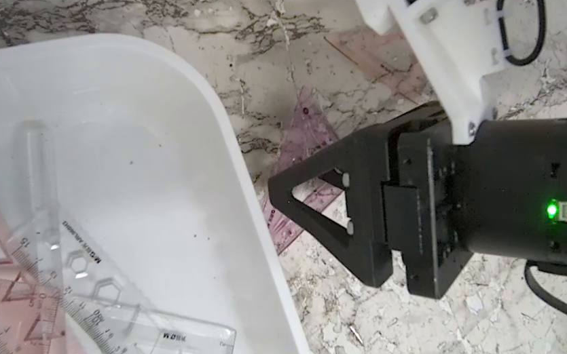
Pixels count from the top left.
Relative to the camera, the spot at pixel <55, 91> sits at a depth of 21.1 centimeters.
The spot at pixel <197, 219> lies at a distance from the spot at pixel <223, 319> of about 5.5 centimeters.
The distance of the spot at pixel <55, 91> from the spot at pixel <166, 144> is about 6.7 centimeters.
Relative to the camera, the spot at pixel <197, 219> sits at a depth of 26.2 centimeters.
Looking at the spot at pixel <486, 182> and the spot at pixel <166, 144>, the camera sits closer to the spot at pixel <486, 182>.
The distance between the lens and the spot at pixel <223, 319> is 26.0 centimeters.
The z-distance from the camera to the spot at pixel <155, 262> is 25.0 centimeters.
